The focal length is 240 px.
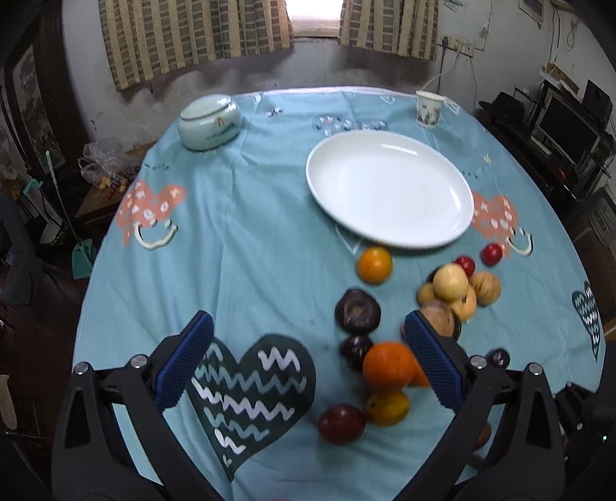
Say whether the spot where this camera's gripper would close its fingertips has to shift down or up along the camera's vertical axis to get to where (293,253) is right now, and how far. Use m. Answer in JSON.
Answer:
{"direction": "up", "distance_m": 0.024}

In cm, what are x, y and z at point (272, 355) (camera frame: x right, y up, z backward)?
(-3.4, -10.4, -20.4)

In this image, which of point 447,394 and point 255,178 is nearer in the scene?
point 447,394

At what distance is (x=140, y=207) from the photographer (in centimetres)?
31.0

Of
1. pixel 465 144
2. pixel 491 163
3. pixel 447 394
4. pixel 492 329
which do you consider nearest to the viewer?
pixel 447 394

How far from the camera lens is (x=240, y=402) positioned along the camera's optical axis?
174mm

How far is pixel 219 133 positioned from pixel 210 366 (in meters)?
0.390

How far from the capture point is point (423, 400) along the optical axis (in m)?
0.173

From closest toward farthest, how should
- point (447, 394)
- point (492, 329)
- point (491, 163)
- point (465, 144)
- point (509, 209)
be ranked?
point (447, 394)
point (492, 329)
point (509, 209)
point (491, 163)
point (465, 144)

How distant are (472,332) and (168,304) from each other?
349 mm

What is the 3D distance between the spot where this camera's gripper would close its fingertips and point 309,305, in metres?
0.112

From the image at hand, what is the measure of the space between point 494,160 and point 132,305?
718 mm

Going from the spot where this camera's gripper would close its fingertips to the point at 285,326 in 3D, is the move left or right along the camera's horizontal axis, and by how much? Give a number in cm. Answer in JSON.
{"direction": "left", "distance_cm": 2.2}

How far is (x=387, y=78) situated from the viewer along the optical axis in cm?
92.3

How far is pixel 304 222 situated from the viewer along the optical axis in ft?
0.991

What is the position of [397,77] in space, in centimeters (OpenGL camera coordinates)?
(45.0, 84.2, -91.3)

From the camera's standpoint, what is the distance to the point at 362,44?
0.709 meters

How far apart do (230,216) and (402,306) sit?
24.3 cm

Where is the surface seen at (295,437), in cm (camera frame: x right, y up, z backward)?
(-1.1, -17.2, -16.0)

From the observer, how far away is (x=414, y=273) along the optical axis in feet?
0.845

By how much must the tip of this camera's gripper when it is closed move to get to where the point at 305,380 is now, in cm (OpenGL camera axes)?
(-0.2, -8.9, -6.0)

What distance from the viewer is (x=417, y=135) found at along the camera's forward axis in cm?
44.1

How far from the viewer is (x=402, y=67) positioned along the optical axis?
34.01 inches

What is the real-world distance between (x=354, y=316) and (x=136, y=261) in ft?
0.923

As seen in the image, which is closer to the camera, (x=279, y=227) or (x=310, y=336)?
(x=310, y=336)

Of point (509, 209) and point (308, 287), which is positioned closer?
point (308, 287)

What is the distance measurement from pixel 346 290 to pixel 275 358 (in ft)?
0.337
